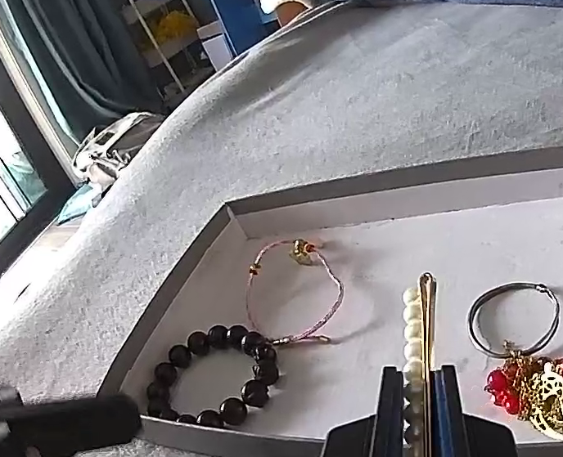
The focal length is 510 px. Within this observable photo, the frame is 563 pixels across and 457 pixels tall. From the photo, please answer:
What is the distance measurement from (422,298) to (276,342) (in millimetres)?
160

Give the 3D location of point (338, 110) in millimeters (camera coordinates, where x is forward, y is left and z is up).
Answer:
(540, -59, 129)

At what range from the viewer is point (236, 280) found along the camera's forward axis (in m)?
0.361

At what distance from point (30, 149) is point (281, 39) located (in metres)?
1.584

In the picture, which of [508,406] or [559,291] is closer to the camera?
[508,406]

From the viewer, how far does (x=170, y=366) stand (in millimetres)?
301

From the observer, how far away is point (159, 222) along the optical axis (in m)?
0.501

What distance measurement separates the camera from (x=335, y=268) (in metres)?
0.321

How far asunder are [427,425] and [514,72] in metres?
0.447

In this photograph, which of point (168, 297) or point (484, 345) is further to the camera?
point (168, 297)

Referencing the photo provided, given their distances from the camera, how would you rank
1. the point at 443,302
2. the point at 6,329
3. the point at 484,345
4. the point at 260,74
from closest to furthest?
the point at 484,345 → the point at 443,302 → the point at 6,329 → the point at 260,74

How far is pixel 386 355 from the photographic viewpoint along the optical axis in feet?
0.802

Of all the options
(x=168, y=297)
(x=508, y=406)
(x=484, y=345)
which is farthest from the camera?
(x=168, y=297)

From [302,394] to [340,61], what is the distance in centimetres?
54.8

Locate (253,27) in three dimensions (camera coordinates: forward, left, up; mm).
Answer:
(1916, 146, 799)

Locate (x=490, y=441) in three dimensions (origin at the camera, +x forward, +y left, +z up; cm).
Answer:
(8.4, -3.8, -4.1)

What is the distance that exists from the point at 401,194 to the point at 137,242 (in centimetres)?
27.9

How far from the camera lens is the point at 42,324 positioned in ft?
1.439

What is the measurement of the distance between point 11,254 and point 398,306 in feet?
6.723

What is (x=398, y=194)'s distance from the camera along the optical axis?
322 mm

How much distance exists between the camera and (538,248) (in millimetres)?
249

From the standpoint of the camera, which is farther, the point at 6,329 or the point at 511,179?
the point at 6,329

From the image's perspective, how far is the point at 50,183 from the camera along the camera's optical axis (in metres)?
2.046
